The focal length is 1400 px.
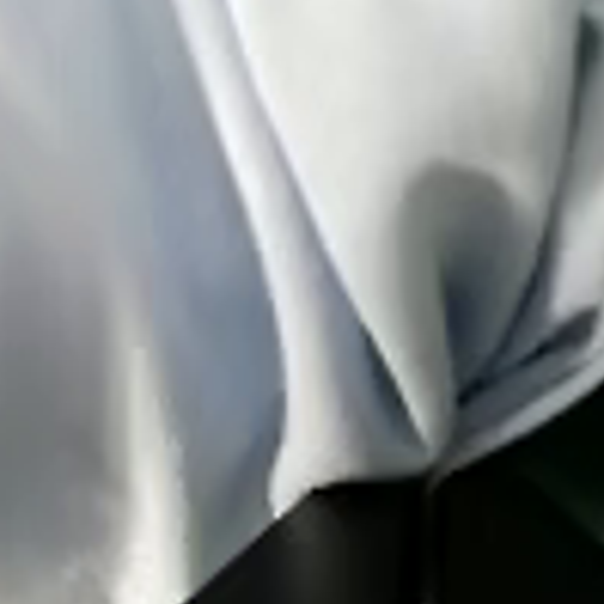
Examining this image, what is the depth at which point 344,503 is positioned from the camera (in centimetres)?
14.0

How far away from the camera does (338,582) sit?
0.403 feet

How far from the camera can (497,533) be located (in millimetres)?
132

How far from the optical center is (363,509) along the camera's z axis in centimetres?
13.8

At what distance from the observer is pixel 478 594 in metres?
0.122

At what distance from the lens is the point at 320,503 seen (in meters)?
0.140

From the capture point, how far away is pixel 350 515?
13.7 cm
